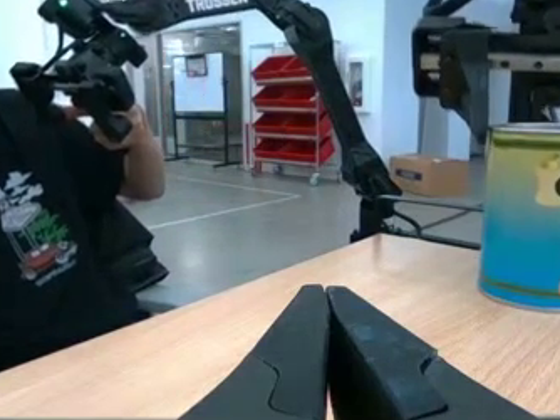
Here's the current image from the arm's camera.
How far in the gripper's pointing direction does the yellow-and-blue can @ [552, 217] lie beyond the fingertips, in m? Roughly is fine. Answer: 0.16m.
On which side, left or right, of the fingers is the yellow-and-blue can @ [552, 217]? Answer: Right.
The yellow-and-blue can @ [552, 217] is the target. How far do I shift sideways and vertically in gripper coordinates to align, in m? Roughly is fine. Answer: 0.13m right; 0.05m down.
